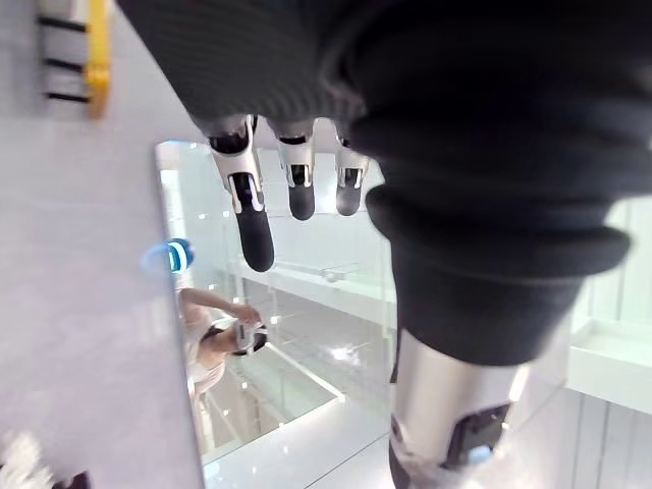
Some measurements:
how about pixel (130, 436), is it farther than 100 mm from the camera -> Yes
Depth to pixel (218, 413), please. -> 401 mm
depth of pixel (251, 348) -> 421 mm
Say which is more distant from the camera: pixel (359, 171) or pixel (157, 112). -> Pixel (157, 112)
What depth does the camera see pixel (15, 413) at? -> 275 mm
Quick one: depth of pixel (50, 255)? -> 283 mm
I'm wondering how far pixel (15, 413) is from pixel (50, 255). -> 148 mm
